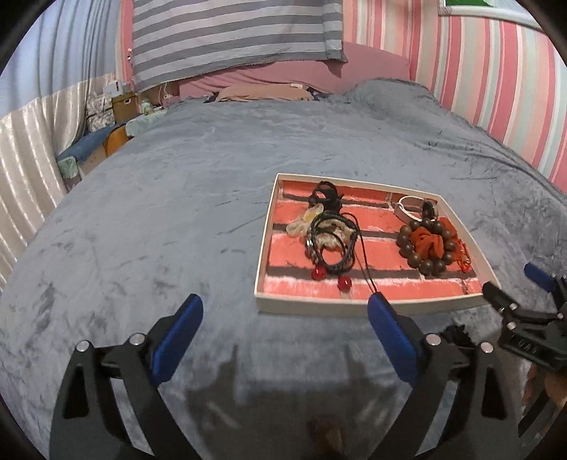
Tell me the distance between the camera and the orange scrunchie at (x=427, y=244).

~255 mm.

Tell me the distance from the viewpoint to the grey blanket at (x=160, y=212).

~332 mm.

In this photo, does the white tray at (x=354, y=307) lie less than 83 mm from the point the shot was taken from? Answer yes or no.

No.

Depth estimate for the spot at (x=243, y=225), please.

~310 mm.

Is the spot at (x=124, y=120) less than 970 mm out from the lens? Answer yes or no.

No.

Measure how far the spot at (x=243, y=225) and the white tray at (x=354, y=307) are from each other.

~192 mm.

